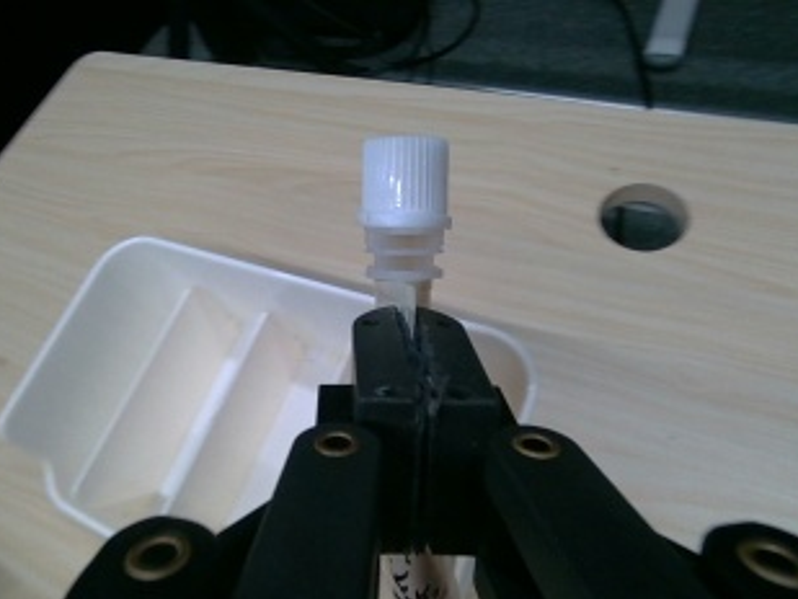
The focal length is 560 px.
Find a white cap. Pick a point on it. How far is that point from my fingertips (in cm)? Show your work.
Where the fingertips would meet: at (389, 342), depth ≈ 11.2 cm
White cap: at (404, 184), depth ≈ 10.8 cm
Forward = object depth - fingertip depth = 10.8 - 11.2 = -0.4 cm
Right of the fingertips ≈ 0.3 cm
Down from the fingertips ≈ -3.1 cm
Total distance = √(forward² + right² + down²) = √((-0.4)² + 0.3² + (-3.1)²) = 3.1 cm
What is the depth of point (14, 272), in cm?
45.6
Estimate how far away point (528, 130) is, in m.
0.38
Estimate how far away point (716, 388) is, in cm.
28.0
